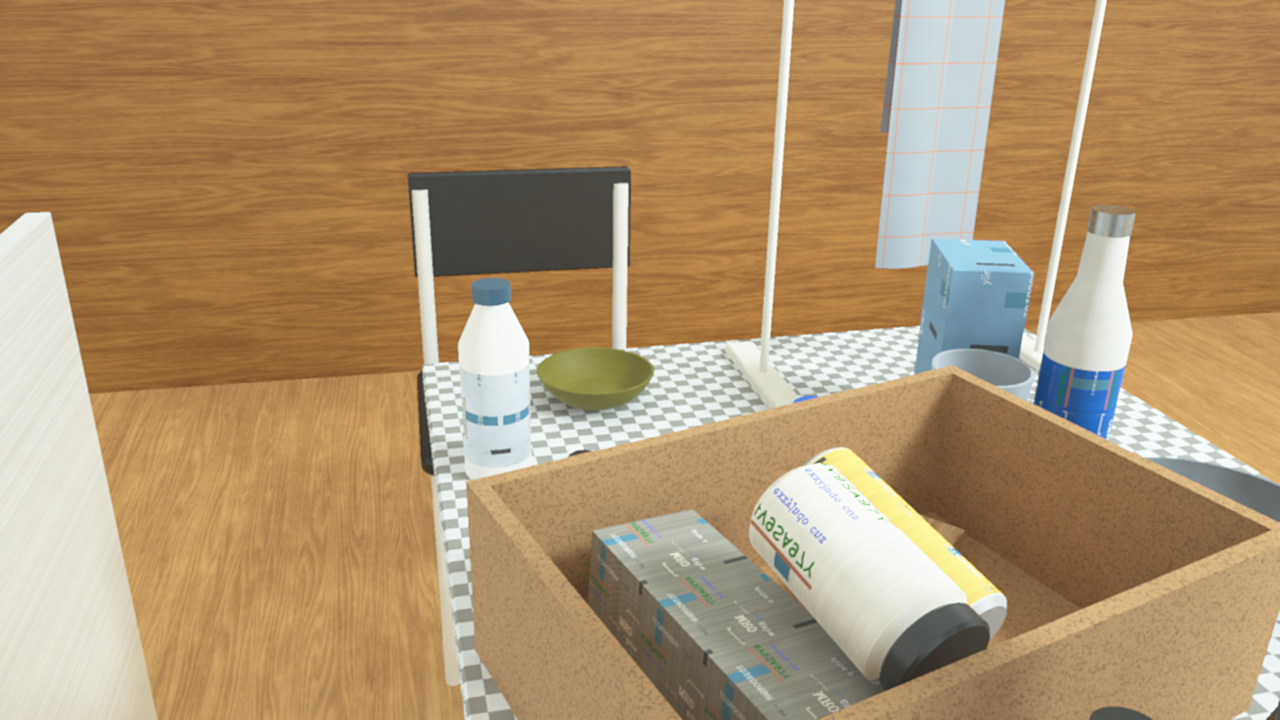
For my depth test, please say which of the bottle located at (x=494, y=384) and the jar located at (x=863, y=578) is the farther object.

bottle

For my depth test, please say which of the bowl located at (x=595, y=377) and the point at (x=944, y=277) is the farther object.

bowl located at (x=595, y=377)

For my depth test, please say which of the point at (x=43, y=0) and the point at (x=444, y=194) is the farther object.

point at (x=43, y=0)

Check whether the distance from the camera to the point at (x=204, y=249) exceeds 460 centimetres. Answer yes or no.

No.

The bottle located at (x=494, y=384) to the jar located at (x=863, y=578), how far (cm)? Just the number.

39

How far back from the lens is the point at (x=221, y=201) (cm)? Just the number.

285

